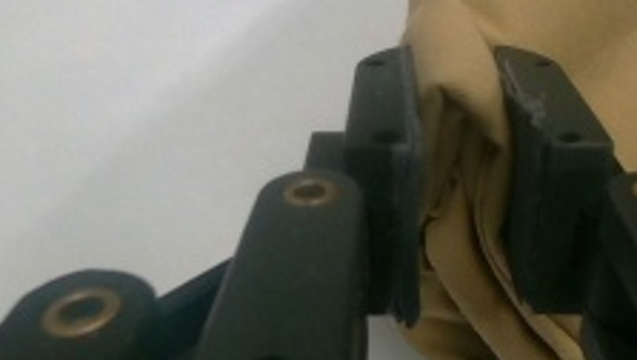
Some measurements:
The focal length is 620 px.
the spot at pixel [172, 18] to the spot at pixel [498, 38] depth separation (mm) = 78
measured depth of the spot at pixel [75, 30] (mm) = 174
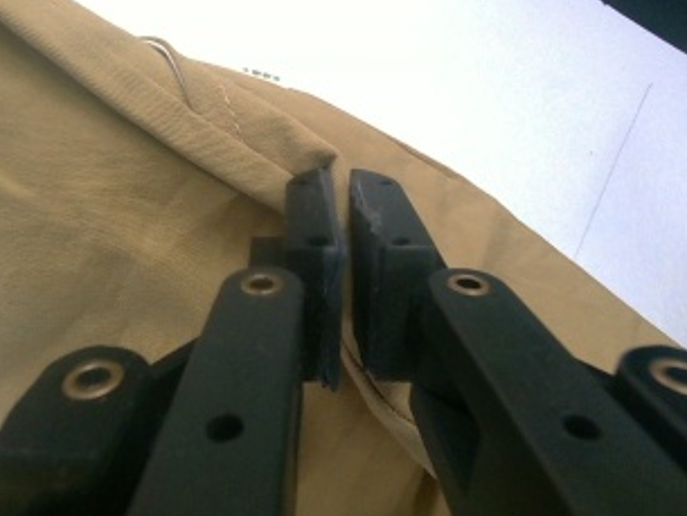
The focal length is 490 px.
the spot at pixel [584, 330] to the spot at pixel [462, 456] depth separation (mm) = 142
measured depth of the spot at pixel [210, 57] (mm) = 223
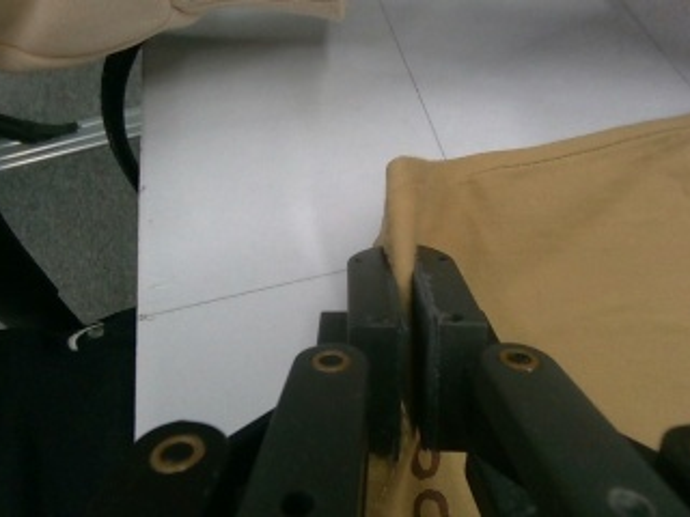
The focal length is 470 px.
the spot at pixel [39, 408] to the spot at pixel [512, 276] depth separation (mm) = 103
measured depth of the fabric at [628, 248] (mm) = 120
